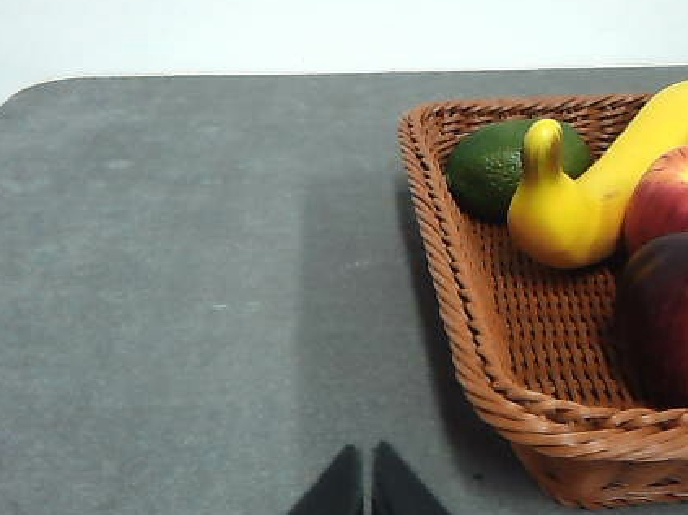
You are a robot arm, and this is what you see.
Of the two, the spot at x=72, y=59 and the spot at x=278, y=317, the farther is the spot at x=72, y=59.
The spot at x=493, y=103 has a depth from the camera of 0.449 m.
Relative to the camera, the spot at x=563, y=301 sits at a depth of 0.355 m.
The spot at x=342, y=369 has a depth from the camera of 0.329 m.
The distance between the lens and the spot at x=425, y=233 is 0.312 m.
